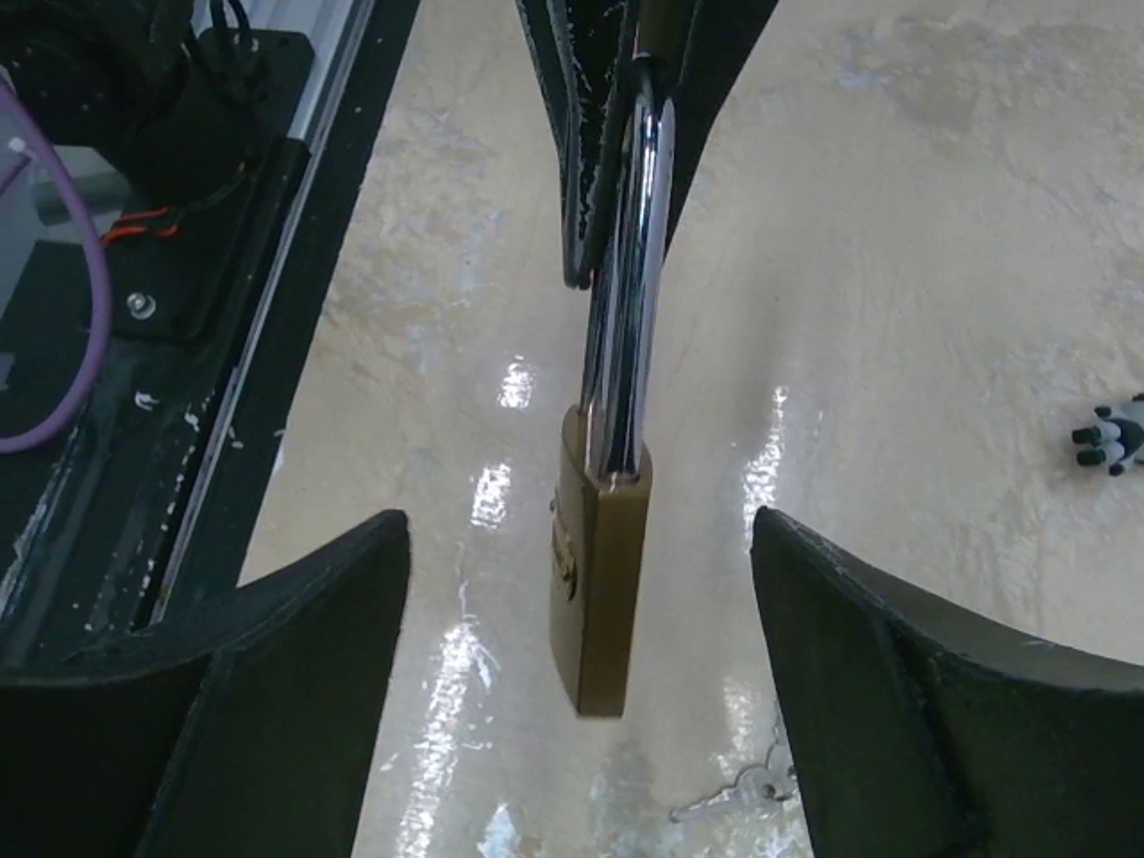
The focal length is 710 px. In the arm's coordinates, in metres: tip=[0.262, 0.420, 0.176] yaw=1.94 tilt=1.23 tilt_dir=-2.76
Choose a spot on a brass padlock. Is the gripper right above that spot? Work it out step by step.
Brass padlock: at (605, 460)
Going straight down, the gripper lands at: (579, 524)
Gap right in the picture ≈ 0.006 m
Gap up in the picture ≈ 0.004 m
Picture right, in the arm's axes = (cos(yaw), sin(yaw)) = (cos(1.94), sin(1.94)) = (-0.361, 0.933)
Picture up, in the arm's axes = (-sin(yaw), cos(yaw)) = (-0.933, -0.361)
Move = gap right · picture right + gap up · picture up = 0.006 · (-0.361, 0.933) + 0.004 · (-0.933, -0.361) = (-0.006, 0.004) m
Target = tip + move = (0.262, 0.420) + (-0.006, 0.004) = (0.256, 0.424) m
Distance to move = √((-0.006)² + 0.004²) = 0.007 m
Lined up (within 0.02 m)? 0.007 < 0.02, so yes
